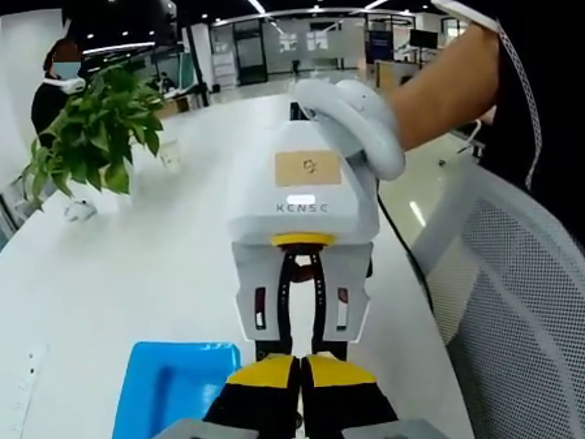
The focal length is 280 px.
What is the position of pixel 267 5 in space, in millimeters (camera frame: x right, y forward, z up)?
(-579, 4820, 4839)

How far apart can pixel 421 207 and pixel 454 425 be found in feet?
5.812

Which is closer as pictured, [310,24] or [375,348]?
[375,348]

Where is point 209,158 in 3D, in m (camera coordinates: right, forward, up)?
(-0.251, 0.791, 0.186)

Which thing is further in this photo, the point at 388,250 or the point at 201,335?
the point at 388,250

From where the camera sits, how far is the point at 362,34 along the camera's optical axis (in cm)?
518.3

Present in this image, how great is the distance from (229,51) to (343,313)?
22.476 feet

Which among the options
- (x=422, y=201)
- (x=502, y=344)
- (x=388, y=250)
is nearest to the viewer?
(x=502, y=344)

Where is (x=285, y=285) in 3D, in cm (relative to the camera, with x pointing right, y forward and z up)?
(-0.4, 16.8, -4.1)

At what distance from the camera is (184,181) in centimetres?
67.3

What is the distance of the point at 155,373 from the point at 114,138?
1.447 ft

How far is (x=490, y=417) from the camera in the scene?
0.183 meters

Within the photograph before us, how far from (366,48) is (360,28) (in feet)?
1.868

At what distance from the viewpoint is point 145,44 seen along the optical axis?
4.449 m

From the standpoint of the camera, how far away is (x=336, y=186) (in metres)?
0.100

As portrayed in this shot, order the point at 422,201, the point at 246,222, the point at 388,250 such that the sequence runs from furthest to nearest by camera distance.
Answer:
1. the point at 422,201
2. the point at 388,250
3. the point at 246,222

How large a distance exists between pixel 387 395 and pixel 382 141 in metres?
0.241

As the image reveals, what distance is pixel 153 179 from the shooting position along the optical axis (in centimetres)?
72.2

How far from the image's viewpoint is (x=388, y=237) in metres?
0.411

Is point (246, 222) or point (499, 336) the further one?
point (499, 336)

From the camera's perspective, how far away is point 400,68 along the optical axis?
13.243 ft

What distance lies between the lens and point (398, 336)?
0.272m

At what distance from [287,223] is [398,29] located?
6.912 metres
